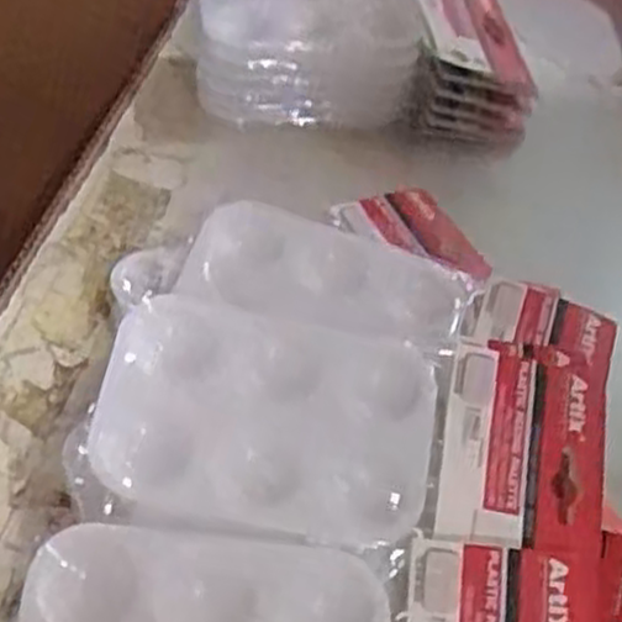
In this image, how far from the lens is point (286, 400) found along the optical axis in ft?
1.21

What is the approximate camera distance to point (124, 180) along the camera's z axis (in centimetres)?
53.9

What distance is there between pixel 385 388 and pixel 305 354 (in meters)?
0.03

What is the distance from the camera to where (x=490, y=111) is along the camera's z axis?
1.912ft

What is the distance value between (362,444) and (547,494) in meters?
0.07

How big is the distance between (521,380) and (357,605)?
116 mm

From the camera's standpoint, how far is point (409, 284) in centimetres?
44.2

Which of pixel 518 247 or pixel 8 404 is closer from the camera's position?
pixel 8 404

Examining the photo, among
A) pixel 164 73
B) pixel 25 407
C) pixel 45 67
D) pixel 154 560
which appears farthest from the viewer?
pixel 45 67

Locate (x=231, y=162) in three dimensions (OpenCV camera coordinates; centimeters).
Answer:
(-4.6, -8.4, 56.0)

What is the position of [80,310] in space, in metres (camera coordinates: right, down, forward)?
(-0.110, 0.000, 0.462)

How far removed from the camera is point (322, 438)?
1.184ft

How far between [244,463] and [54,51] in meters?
0.54

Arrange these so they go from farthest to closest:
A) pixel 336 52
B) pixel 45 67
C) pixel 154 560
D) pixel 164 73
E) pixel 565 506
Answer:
pixel 45 67 → pixel 164 73 → pixel 336 52 → pixel 565 506 → pixel 154 560

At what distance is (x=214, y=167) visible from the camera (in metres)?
0.56

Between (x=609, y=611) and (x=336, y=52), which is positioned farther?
(x=336, y=52)

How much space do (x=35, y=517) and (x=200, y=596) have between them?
9.2 centimetres

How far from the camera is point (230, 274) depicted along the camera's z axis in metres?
0.44

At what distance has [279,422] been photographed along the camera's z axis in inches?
14.22

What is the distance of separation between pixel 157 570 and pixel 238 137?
30.5 cm

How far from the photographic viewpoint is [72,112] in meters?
0.81

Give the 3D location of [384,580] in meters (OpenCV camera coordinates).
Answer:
(0.025, 0.094, 0.336)
